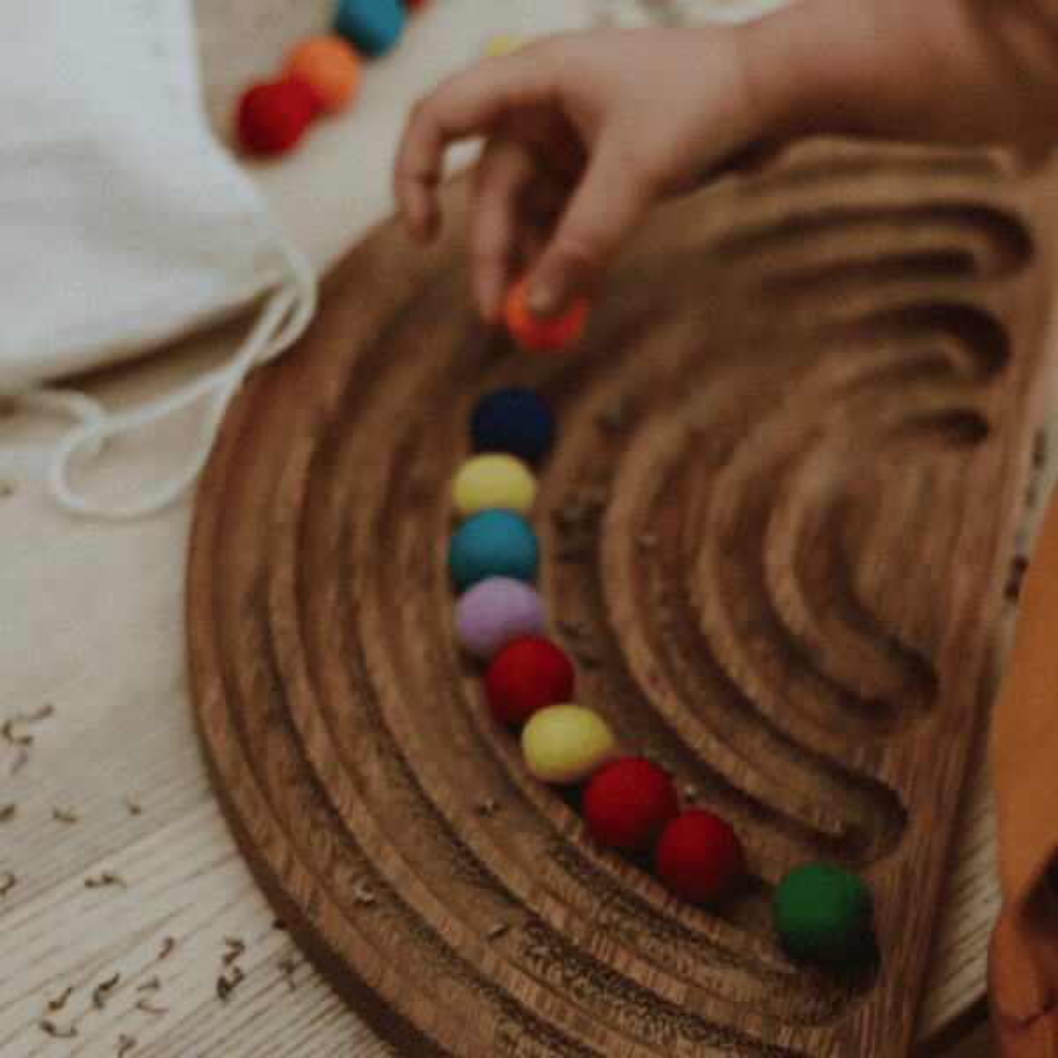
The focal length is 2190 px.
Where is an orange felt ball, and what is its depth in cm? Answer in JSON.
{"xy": [538, 325], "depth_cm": 54.3}
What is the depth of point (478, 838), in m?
0.48
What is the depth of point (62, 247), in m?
0.57
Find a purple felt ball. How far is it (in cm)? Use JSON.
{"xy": [496, 614], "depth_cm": 51.0}
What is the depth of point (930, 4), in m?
0.53
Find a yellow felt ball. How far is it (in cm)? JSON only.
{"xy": [566, 743], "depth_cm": 48.8}
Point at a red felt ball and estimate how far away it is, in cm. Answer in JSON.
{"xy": [628, 803], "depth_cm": 47.8}
